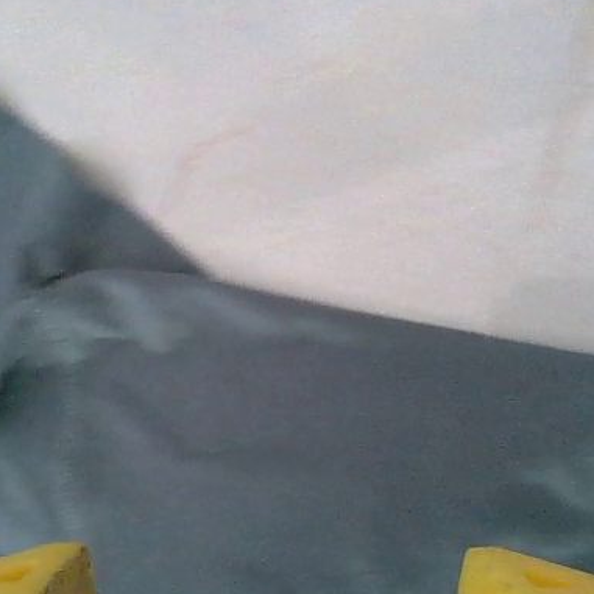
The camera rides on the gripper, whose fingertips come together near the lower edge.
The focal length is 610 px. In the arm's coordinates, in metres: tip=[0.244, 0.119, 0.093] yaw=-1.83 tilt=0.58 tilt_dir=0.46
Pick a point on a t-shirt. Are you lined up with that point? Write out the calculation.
T-shirt: pixel (318, 451)
Going straight down, the gripper lands at: (389, 470)
Offset right in the image ≈ -0.021 m
Offset up in the image ≈ 0.004 m
Image right, in the arm's axes = (cos(yaw), sin(yaw)) = (cos(-1.83), sin(-1.83)) = (-0.256, -0.967)
Image up, in the arm's axes = (-sin(yaw), cos(yaw)) = (0.967, -0.256)
Move = offset right * image right + offset up * image up = -0.021 * (-0.256, -0.967) + 0.004 * (0.967, -0.256) = (0.009, 0.019) m
Goal = tip + move = (0.244, 0.119) + (0.009, 0.019) = (0.253, 0.138) m
Distance to move = sqrt(0.009^2 + 0.019^2) = 0.021 m
Lined up (within 0.02 m)? 0.021 >= 0.02, so no
